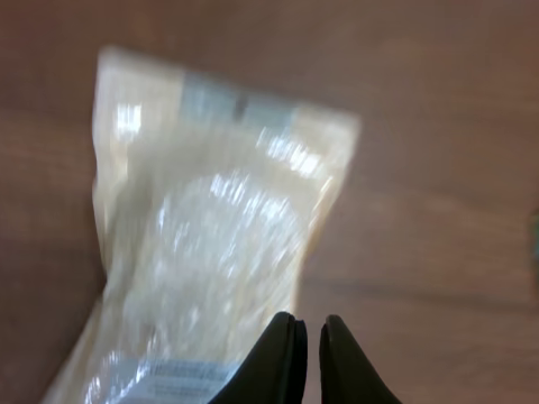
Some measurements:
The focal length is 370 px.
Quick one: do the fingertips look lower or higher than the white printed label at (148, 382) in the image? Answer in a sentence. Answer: In the image, the fingertips appear higher than the white printed label at (148, 382).
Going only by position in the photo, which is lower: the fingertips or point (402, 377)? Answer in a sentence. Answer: Point (402, 377) is lower in the photo.
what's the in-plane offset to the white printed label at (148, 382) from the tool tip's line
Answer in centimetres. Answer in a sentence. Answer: It needs 8.4 cm left and 9.7 cm down.
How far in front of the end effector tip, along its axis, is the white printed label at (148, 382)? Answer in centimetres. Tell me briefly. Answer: Close to 5.9 cm.
